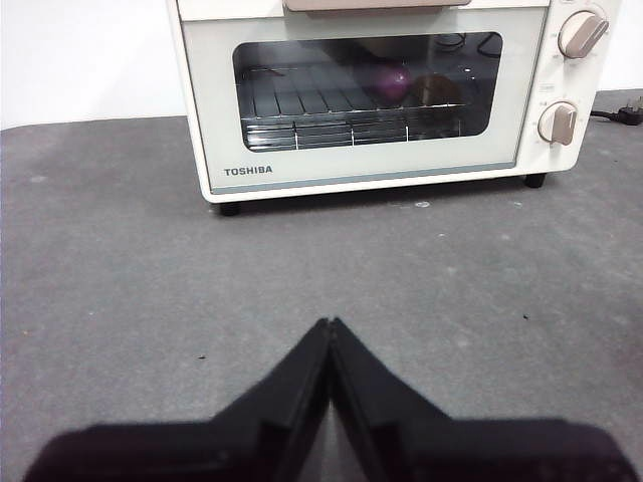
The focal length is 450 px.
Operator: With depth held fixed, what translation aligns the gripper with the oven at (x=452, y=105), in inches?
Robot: That's 4.3 in right and 1.7 in up.
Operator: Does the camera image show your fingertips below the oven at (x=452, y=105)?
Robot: Yes.
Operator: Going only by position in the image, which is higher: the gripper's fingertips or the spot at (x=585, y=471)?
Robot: The gripper's fingertips are higher in the image.
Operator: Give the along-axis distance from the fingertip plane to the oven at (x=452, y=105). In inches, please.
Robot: Looks like 12.5 in.
